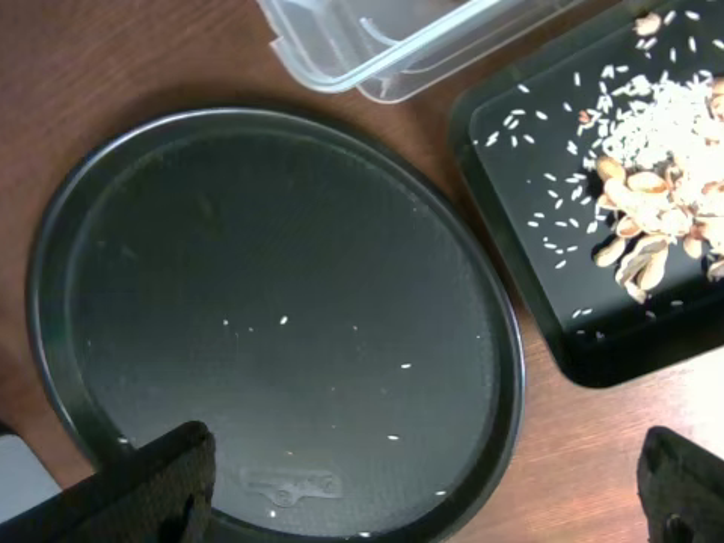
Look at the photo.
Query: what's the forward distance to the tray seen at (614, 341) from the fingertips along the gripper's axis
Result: 195 millimeters
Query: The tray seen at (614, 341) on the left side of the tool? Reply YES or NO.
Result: NO
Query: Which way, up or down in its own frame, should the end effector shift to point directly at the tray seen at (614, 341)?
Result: down
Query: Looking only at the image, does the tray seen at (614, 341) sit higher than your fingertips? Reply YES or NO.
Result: YES
